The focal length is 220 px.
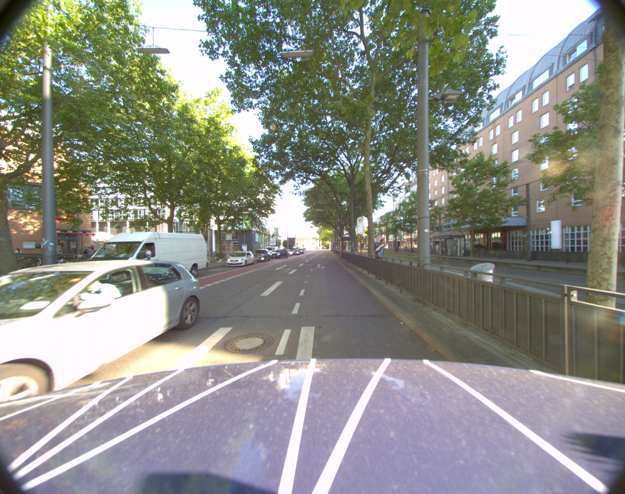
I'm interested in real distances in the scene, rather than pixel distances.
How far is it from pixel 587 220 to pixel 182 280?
3852 centimetres

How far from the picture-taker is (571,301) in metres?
6.68

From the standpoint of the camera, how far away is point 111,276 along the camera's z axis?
3.12m

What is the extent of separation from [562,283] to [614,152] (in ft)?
37.0

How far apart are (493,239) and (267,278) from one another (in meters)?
42.5

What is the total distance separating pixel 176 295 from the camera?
13.5 ft

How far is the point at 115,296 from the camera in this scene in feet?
10.4

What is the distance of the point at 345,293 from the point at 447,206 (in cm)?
2522

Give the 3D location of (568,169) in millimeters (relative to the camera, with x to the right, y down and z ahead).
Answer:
(15365, -4803, 13239)

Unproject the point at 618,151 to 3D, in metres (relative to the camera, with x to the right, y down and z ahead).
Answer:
(2.86, -0.92, 2.06)

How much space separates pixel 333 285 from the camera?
947 cm

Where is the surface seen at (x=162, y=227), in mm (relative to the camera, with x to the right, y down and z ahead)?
(-44307, -6496, 64303)

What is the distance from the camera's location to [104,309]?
9.87 feet

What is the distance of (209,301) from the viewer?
7168 mm

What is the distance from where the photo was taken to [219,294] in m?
8.45

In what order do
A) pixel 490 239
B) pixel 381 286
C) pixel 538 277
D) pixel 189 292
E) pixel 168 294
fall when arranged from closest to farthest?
pixel 168 294
pixel 189 292
pixel 381 286
pixel 538 277
pixel 490 239

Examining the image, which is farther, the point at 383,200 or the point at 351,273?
the point at 383,200

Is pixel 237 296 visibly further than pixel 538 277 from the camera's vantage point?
No

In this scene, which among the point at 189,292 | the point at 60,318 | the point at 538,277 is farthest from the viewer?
the point at 538,277

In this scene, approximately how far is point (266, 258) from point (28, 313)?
25.6m

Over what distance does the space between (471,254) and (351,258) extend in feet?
54.1

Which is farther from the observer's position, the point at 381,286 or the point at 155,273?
the point at 381,286

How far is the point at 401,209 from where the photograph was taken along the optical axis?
152 ft
